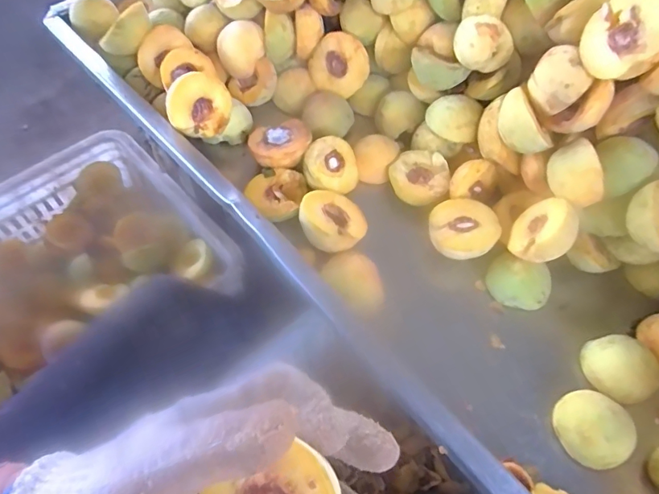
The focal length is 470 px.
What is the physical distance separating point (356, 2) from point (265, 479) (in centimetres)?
52.9

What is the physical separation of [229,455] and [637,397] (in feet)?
1.284

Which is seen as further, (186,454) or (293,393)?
(293,393)

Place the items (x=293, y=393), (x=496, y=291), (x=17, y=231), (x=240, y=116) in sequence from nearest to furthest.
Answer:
1. (x=293, y=393)
2. (x=496, y=291)
3. (x=240, y=116)
4. (x=17, y=231)

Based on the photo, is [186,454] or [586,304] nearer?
[186,454]

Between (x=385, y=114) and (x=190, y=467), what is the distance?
472 mm

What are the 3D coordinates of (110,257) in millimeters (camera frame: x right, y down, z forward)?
(-334, 16, 705)

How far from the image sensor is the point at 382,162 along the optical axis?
21.09 inches

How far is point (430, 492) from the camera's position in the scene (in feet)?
2.334

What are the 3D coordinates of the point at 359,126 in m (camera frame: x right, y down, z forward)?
(0.039, -0.159, 0.617)

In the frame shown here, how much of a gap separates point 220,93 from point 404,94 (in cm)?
21.6

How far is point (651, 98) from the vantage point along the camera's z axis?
1.348 ft

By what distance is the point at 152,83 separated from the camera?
22.80 inches

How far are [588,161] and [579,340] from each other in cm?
18.4

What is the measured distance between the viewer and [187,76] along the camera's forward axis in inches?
19.65

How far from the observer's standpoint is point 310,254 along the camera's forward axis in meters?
0.482

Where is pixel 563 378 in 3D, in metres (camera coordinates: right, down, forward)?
(0.233, 0.131, 0.473)

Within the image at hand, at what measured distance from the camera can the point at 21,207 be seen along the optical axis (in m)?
0.711

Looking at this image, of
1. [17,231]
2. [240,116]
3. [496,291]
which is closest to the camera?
[496,291]

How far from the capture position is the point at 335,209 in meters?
0.490

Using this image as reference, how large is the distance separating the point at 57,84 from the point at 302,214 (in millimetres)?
1080

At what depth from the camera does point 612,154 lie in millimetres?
438

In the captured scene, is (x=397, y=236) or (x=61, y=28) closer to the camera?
(x=397, y=236)
